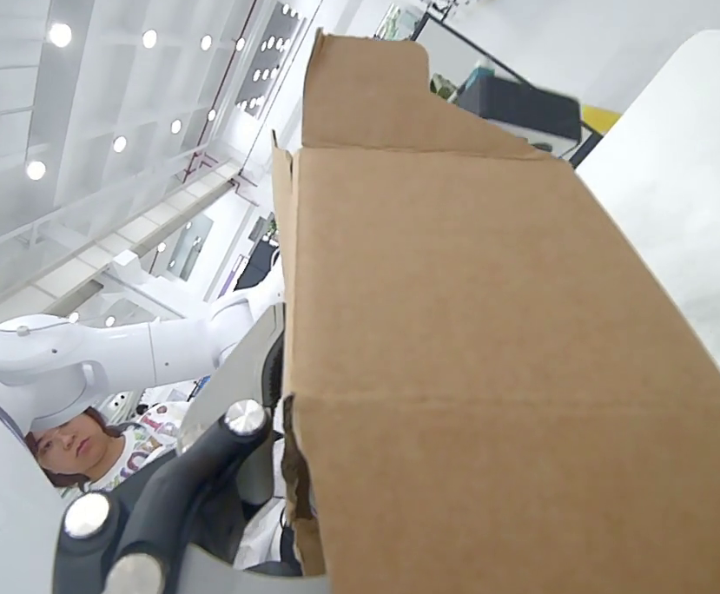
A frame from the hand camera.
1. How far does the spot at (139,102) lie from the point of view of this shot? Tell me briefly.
It's 5.29 m away.
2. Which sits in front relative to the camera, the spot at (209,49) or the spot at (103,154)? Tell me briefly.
Going with the spot at (103,154).
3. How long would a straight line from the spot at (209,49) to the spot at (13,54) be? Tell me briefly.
Approximately 3.12 m.
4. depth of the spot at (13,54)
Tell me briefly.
It's roughly 3.44 m from the lens.
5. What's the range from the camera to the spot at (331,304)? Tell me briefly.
Around 0.08 m.
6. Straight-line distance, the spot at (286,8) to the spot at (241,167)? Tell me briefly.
The distance is about 2.57 m.
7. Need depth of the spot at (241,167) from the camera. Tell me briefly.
About 6.40 m.
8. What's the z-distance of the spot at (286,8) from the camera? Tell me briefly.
Around 6.22 m.
